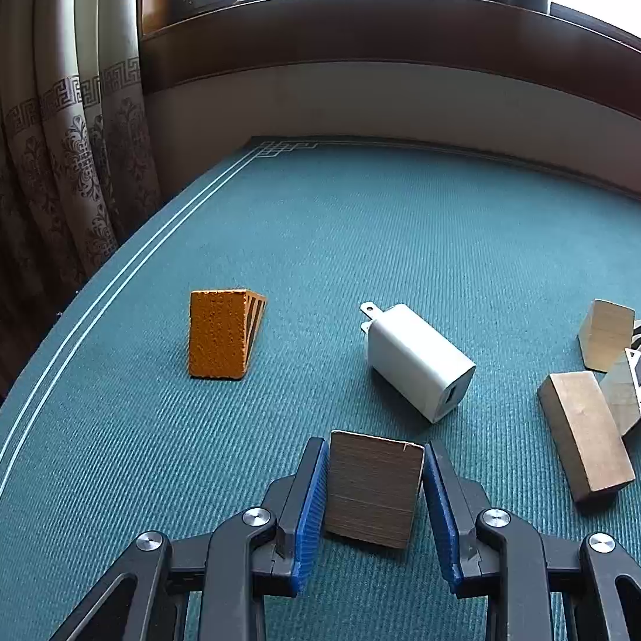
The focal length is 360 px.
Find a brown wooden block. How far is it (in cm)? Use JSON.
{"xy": [373, 492], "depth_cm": 10.7}
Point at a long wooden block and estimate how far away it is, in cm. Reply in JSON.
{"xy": [587, 445], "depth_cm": 12.5}
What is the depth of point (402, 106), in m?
0.40
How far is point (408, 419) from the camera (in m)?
0.15
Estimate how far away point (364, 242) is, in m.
0.24
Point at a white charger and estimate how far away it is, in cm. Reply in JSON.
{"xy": [420, 363], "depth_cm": 13.3}
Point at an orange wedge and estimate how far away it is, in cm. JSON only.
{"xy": [218, 333], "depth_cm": 15.7}
